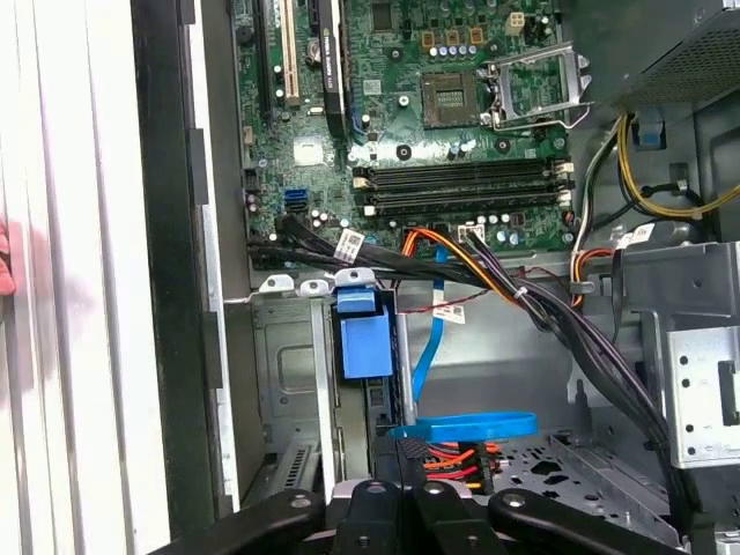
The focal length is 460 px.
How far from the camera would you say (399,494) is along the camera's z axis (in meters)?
0.119

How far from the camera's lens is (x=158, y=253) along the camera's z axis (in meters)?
0.182

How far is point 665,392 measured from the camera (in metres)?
0.205

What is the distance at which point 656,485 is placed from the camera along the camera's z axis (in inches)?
10.59

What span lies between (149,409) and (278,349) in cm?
11.2

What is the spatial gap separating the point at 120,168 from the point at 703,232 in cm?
44.4

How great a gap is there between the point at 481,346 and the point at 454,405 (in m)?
0.050

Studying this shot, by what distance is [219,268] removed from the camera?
188 millimetres

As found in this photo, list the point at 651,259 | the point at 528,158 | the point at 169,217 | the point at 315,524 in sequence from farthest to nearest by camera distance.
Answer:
1. the point at 528,158
2. the point at 651,259
3. the point at 169,217
4. the point at 315,524

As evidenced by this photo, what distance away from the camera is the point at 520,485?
0.940ft

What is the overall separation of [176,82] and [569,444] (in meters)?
0.348

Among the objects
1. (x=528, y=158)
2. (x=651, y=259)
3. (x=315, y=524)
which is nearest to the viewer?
(x=315, y=524)

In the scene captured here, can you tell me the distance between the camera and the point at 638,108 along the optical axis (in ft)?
1.052

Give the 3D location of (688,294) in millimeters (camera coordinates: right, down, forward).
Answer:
(164, 6, 231)

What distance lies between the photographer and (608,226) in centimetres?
35.1

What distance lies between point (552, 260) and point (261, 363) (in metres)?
0.234

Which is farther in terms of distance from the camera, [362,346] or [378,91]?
[378,91]

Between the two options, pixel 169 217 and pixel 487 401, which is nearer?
pixel 169 217

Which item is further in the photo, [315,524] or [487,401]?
[487,401]

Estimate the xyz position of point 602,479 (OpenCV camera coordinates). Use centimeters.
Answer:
(14.1, 11.8, 27.2)

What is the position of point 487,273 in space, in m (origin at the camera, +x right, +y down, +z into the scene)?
(0.075, -0.006, 0.288)

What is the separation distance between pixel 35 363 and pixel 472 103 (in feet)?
1.283

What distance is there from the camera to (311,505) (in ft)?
0.359
